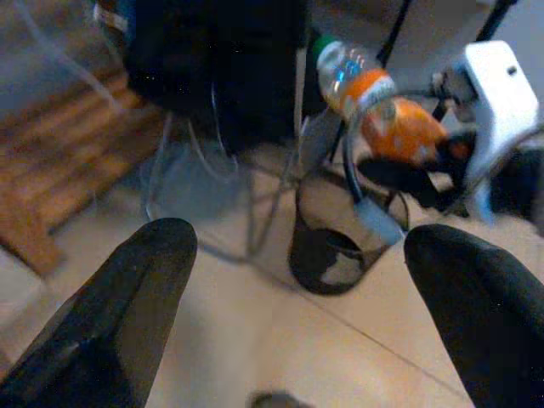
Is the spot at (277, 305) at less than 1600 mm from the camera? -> yep
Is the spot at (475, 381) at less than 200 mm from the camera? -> yep
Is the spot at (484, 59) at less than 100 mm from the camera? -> nope
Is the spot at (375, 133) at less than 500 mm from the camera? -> yep
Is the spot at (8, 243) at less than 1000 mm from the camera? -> yep
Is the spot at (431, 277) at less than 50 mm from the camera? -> nope
